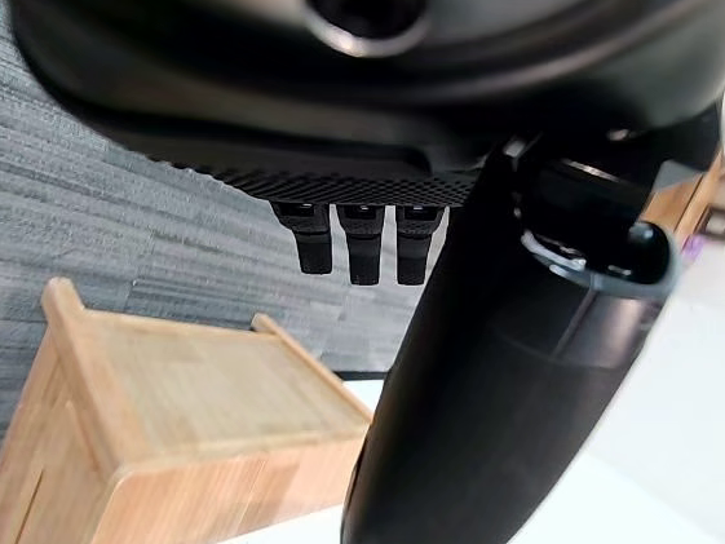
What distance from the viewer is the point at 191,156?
2.74 inches

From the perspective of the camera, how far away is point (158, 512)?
358mm

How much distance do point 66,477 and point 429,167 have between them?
0.493 meters

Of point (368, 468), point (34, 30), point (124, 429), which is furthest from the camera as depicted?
point (124, 429)

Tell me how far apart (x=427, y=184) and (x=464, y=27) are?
0.040 m

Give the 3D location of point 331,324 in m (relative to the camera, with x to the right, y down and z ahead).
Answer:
(-0.077, 0.136, 0.999)

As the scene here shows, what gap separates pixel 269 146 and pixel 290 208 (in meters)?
0.101

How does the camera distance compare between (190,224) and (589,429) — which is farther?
(190,224)

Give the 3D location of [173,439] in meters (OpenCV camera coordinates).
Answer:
(-0.180, 0.162, 0.394)

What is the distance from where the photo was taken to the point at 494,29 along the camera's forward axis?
42mm

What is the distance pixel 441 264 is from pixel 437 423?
1.03 inches

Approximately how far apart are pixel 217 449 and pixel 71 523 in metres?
0.129

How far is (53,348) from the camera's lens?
0.523 metres

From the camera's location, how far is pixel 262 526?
44.3cm

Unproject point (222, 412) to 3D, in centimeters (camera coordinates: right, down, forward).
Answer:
(-15.8, 16.2, 46.5)

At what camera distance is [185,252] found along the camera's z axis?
2.316 ft

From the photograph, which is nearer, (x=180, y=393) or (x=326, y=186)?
(x=326, y=186)

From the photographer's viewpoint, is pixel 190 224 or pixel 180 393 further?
pixel 190 224

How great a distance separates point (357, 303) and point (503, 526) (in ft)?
3.142

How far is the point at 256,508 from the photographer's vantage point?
0.427 metres

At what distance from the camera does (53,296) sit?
56.0cm

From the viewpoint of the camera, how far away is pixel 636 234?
0.171 feet

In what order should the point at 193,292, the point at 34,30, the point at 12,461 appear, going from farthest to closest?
1. the point at 193,292
2. the point at 12,461
3. the point at 34,30
